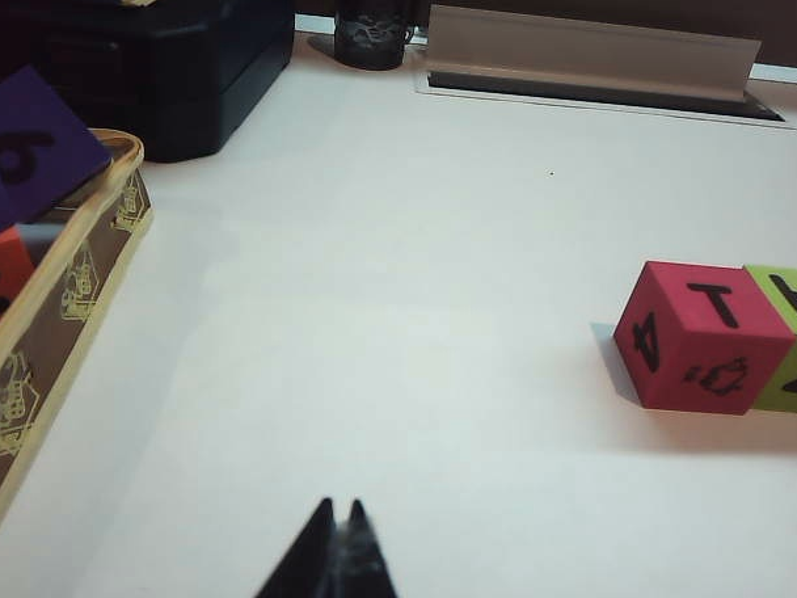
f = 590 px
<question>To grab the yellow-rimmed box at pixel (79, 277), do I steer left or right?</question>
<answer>left</answer>
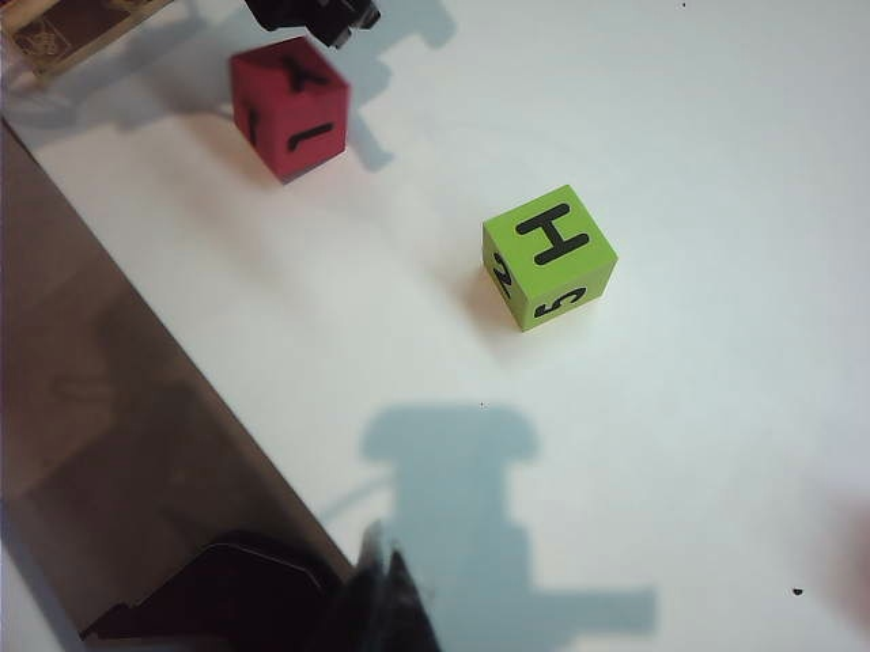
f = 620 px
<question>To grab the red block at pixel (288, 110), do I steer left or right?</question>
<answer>left</answer>
